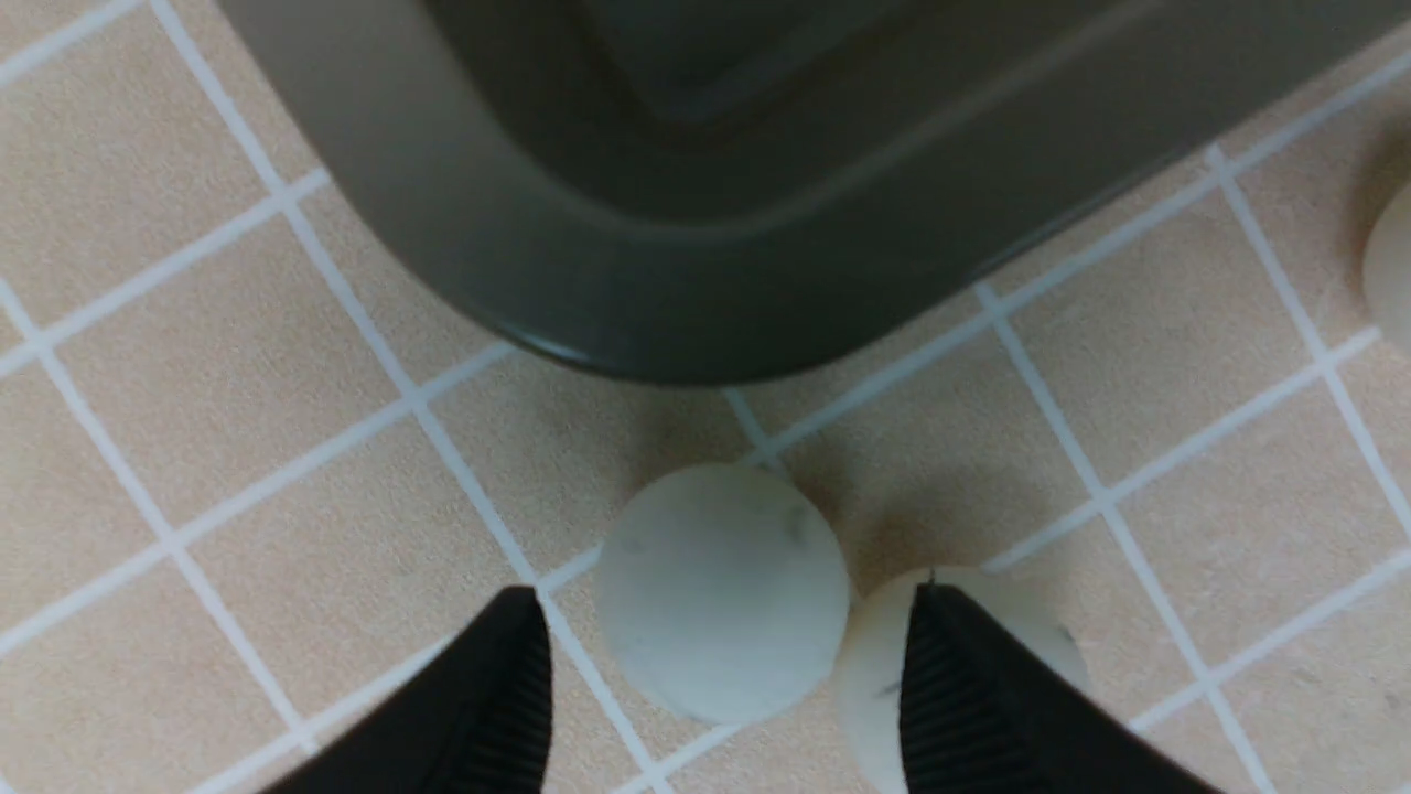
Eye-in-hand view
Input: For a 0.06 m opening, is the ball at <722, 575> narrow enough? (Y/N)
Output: Y.
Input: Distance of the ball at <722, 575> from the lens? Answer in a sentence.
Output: From where the picture was taken, the ball at <722, 575> is about 14.4 cm away.
